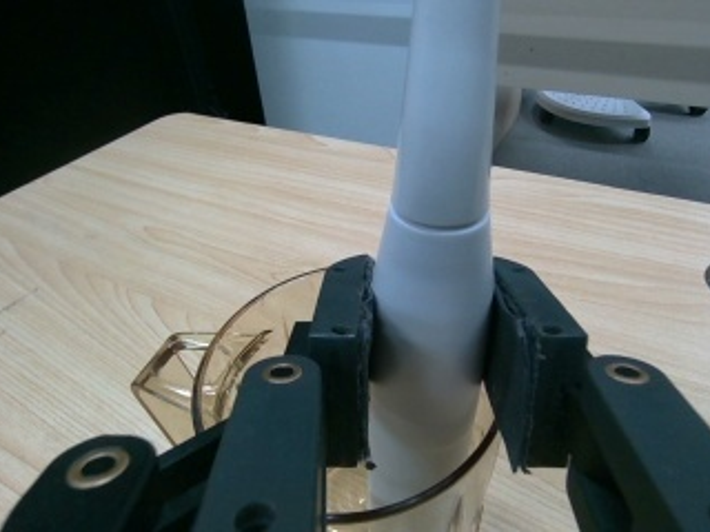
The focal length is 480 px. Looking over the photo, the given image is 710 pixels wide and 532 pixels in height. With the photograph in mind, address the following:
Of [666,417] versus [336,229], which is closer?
[666,417]

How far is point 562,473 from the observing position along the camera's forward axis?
19.0cm

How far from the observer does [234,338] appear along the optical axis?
0.447 ft

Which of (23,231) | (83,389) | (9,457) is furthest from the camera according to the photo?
(23,231)

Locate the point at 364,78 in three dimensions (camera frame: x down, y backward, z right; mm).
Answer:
(-541, -1388, 31)

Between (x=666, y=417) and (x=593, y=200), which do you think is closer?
(x=666, y=417)

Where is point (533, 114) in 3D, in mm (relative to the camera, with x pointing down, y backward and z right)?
(-557, -1725, 655)

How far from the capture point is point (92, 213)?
390 mm

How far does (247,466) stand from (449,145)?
5.4cm

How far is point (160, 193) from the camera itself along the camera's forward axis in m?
0.403

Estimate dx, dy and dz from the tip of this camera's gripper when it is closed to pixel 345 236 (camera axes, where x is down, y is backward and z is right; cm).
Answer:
(-2.9, -21.9, -2.2)

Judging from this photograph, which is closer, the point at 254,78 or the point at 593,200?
the point at 593,200

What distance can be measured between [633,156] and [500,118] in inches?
16.71

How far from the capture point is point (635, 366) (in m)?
0.069

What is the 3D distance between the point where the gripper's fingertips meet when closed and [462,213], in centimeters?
3.6

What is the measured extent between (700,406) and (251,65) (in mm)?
1437

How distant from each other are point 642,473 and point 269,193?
357mm

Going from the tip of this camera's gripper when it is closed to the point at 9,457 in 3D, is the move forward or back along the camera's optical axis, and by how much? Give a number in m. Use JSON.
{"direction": "forward", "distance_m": 0.114}

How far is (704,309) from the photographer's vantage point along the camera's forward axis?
249mm

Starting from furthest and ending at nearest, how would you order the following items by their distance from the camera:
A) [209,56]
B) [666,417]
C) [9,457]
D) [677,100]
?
[209,56] > [677,100] > [9,457] > [666,417]

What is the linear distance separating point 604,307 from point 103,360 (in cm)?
27.5

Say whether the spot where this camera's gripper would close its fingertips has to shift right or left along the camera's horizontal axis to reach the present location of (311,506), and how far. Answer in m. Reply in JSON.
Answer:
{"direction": "left", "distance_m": 0.020}

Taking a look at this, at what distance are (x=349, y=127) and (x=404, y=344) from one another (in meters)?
1.497

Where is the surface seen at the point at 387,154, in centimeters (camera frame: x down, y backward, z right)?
(-9.8, -41.8, 2.9)

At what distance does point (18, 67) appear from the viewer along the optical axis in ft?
3.567

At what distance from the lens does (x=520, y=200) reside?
0.344 meters

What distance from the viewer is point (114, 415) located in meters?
0.237
